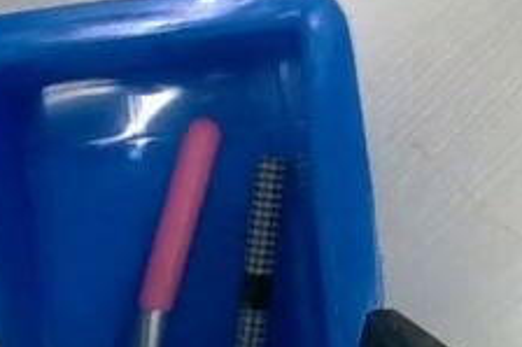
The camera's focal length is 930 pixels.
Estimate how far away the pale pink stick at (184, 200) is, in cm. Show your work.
Actual size ~ 5.9 cm
Opposite edges: (153, 310), (207, 120)
Apparent size = sqrt((207 - 153)**2 + (310 - 120)**2) = 198 px
Depth = focal length * actual size / apparent size = 930 * 5.9 / 198 = 27.7 cm
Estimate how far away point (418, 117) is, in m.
0.278
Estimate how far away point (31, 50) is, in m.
0.196
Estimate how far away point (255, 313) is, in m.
0.275
